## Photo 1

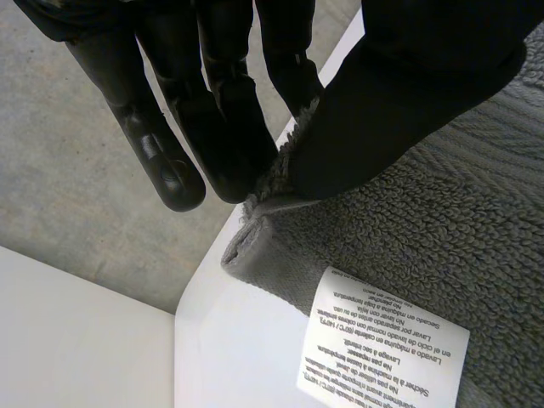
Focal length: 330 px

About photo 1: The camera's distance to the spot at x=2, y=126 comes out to 44 cm.
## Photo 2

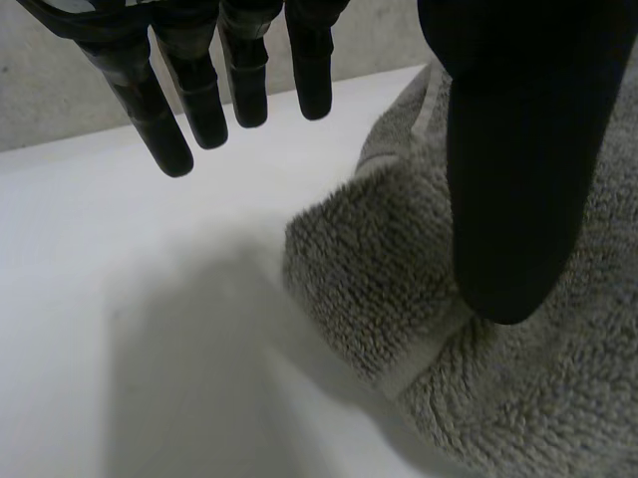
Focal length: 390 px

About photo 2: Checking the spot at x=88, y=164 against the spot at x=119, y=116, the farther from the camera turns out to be the spot at x=119, y=116.
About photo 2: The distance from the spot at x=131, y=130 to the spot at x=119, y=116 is 4 cm.
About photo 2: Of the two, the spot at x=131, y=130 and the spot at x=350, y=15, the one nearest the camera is the spot at x=131, y=130.
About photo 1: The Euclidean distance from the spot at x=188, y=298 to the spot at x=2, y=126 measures 35 cm.
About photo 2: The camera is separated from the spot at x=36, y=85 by 53 cm.
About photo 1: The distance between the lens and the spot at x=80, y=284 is 50 cm.
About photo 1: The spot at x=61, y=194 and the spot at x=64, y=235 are 6 cm apart.
